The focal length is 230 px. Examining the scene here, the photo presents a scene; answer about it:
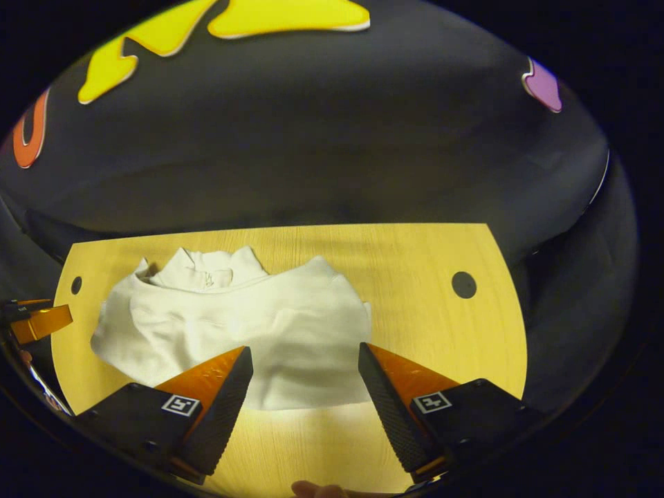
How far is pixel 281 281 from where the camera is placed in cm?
32.2

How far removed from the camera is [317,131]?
26.4 centimetres

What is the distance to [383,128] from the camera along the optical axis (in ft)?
0.872

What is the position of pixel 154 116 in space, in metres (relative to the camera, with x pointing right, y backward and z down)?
(-0.231, -0.173, -0.212)

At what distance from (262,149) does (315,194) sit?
0.127 meters

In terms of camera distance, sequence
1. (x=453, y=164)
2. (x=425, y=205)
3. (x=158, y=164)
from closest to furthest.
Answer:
1. (x=158, y=164)
2. (x=453, y=164)
3. (x=425, y=205)

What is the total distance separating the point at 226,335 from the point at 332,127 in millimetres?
364

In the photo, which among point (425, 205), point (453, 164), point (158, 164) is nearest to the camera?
point (158, 164)

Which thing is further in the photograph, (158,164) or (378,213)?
(378,213)

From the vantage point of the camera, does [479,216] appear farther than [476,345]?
Yes

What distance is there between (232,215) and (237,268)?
0.130 metres

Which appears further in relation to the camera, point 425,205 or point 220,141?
point 425,205

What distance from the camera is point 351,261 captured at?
14.56 inches

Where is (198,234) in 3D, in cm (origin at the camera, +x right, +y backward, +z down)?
(-26.3, -38.2, -3.5)

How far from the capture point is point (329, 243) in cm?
38.8

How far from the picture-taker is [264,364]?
25.0 centimetres

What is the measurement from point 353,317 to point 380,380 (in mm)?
205

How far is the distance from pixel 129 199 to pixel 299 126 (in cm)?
36.7

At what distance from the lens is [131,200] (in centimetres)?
29.6

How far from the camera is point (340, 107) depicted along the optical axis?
23.1 cm

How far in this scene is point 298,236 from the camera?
0.395 metres

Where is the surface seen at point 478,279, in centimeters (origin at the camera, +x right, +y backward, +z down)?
(29.4, -36.9, 6.4)

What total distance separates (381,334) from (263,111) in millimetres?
384
